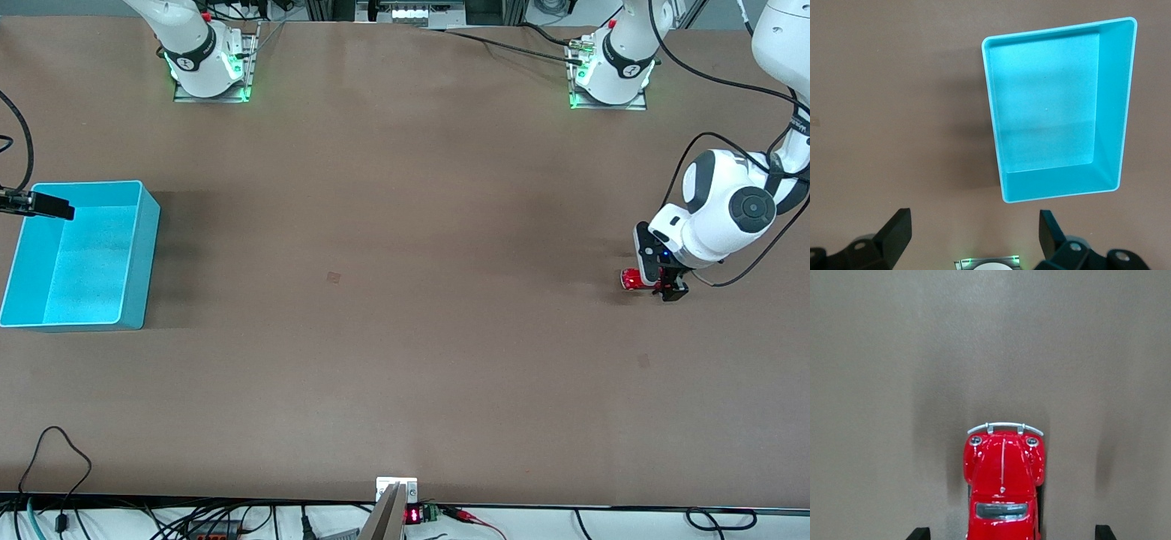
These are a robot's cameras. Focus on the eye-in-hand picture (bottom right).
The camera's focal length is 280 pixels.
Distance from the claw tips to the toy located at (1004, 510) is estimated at 1.1 in.
